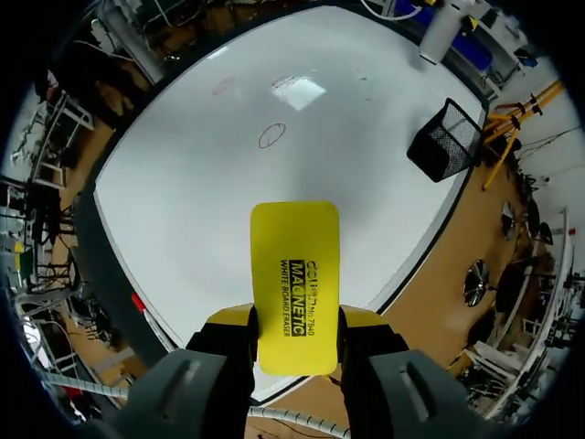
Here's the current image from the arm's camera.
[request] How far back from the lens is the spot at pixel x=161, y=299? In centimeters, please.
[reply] 23.8 centimeters
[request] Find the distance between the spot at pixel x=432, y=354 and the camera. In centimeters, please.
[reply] 22.2 centimeters
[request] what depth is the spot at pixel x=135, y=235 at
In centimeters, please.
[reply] 24.8 centimeters
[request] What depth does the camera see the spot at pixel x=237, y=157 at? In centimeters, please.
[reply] 25.4 centimeters
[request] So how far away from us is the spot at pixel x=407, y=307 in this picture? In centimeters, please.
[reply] 23.5 centimeters
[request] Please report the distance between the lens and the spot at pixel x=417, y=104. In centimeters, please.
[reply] 25.8 centimeters
